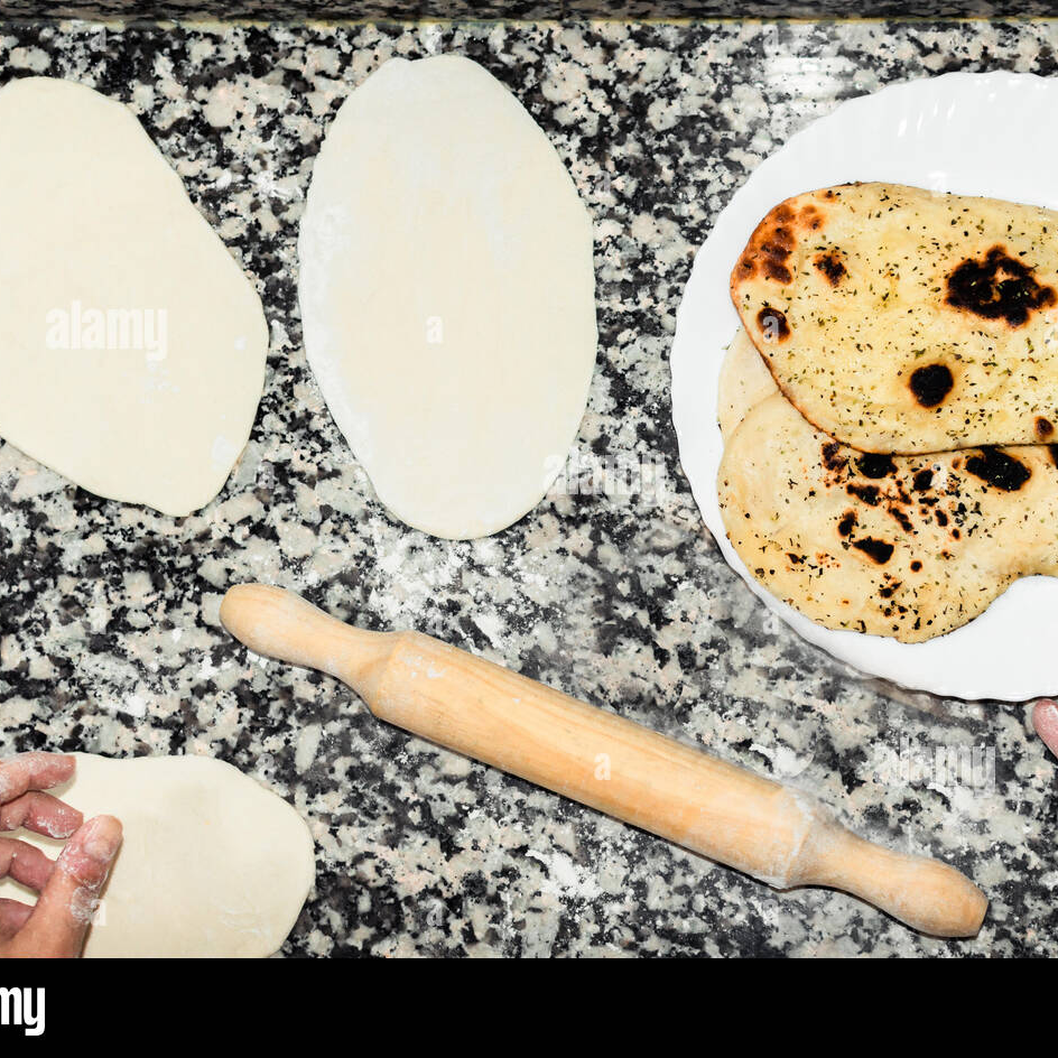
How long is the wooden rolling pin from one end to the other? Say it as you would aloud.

thirty-four centimetres

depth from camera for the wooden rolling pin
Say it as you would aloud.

fifty centimetres

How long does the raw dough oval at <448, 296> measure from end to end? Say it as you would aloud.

twenty-two centimetres

